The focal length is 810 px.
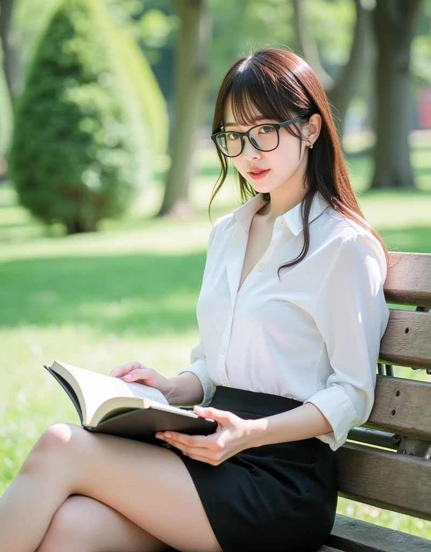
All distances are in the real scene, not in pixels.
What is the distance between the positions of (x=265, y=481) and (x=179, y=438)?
28 centimetres

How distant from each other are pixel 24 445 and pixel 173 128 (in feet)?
40.1

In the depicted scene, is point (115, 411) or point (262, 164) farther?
point (262, 164)

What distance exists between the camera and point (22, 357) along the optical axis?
21.1 ft

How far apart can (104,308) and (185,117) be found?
794 cm

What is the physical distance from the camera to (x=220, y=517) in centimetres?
212

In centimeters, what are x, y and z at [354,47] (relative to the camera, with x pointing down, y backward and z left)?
(-559, -1978, -340)

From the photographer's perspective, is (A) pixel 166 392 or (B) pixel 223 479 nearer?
(B) pixel 223 479

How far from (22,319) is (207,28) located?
914cm

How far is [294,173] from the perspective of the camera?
2555 millimetres

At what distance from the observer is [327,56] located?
5588 cm

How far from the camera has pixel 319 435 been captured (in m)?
2.23

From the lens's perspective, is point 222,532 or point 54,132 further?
point 54,132

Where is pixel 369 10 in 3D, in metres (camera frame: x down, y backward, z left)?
(-6.39, -19.48, -3.70)

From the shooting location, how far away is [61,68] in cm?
1380

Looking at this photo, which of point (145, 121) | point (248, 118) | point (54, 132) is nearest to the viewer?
point (248, 118)

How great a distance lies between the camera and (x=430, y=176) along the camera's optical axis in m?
22.2

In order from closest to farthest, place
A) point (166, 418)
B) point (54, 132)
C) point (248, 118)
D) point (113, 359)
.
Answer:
point (166, 418) → point (248, 118) → point (113, 359) → point (54, 132)

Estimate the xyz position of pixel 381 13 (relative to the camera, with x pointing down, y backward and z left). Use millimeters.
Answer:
(-5339, -16453, -3379)

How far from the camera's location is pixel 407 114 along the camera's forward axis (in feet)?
57.2

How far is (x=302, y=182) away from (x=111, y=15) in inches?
1422

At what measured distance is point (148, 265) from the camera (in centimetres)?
1081

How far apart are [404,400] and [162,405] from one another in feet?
2.35
